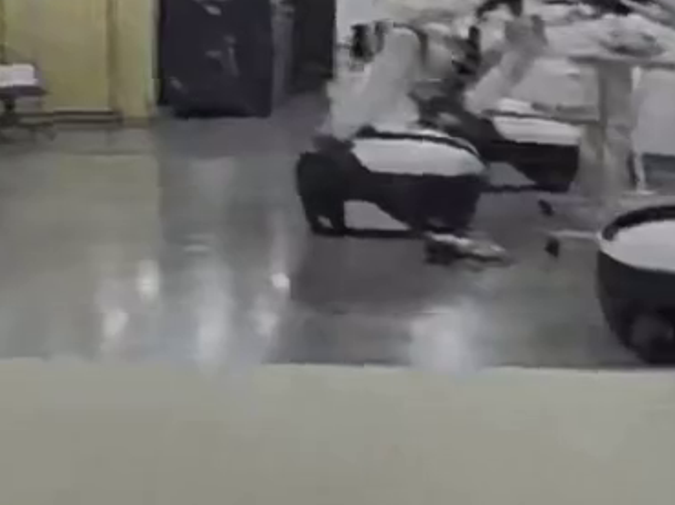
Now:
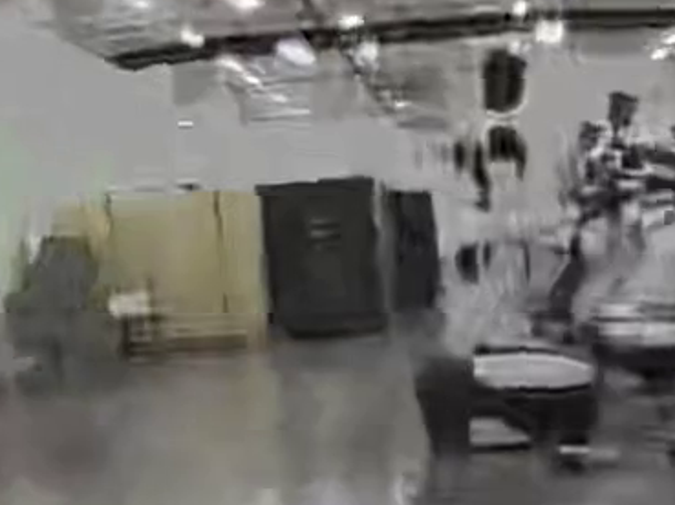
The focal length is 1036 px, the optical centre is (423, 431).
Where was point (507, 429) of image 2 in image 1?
[384, 214]
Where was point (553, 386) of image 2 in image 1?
[436, 175]
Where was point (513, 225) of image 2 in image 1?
[408, 9]
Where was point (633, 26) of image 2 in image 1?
out of view
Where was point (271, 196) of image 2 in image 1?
out of view
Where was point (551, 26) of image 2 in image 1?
out of view
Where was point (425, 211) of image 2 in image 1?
out of view
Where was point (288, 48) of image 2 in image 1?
out of view
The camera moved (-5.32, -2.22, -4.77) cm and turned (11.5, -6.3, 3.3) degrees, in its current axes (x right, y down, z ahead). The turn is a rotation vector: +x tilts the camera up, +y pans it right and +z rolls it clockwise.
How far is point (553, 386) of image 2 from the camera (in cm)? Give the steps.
In image 1: (436, 175)
Lens distortion: small
With the camera's turn undone = (436, 175) rotated by (-11.5, 6.3, -3.3) degrees = (540, 383)
Parallax in x = 540 − 553 = -13 px
Pixels from centre = 540 − 423 = 117 px
Depth = (focal length × move right − pixels from centre × move ahead) ÷ parallax = (1036 × (-5.32) − 117 × (-4.77)) ÷ (-13) = (-5511.52 − (-558.09)) ÷ (-13) = -4953.43 ÷ (-13) = 381.0 cm
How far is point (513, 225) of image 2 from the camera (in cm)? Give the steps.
In image 1: (408, 9)
Lens distortion: too large to triangulate
Estimated depth ≈ 382.9 cm
